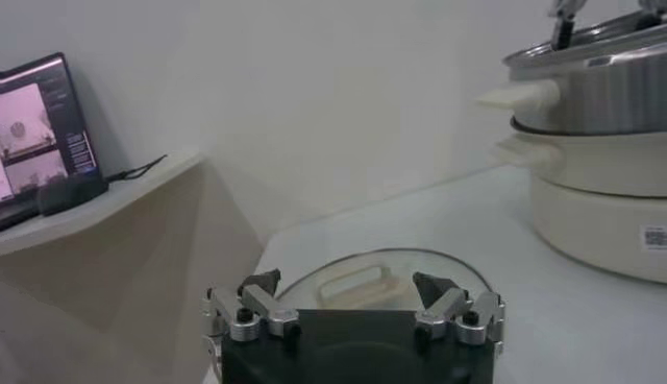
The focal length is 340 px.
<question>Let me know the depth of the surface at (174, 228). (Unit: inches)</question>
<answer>Close to 29.2 inches.</answer>
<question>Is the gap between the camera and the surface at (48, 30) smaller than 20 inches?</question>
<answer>no</answer>
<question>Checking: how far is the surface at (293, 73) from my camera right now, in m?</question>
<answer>It's about 0.633 meters away.</answer>
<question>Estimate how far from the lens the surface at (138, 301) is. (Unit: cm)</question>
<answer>Roughly 80.0 centimeters from the viewpoint.</answer>
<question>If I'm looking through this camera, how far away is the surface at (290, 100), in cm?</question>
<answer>Somewhere near 64.9 centimeters.</answer>
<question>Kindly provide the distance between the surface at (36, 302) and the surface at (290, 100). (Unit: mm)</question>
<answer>Around 777 millimeters.</answer>
